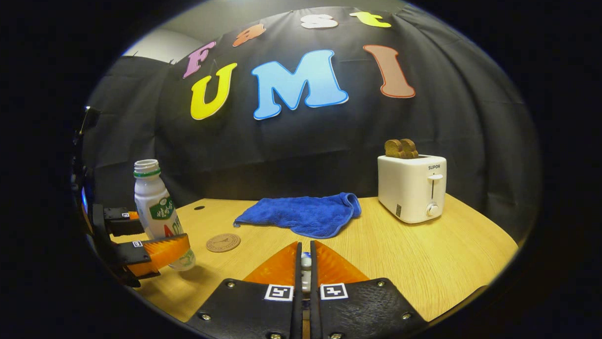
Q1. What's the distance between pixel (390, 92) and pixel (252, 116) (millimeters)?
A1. 530 mm

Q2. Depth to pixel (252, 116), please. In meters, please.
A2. 0.550 m

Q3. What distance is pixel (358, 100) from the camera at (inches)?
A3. 18.9 in

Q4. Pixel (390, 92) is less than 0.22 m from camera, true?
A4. No

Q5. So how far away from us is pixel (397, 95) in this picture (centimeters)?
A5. 45.3 cm

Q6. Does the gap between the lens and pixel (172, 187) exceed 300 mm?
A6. Yes

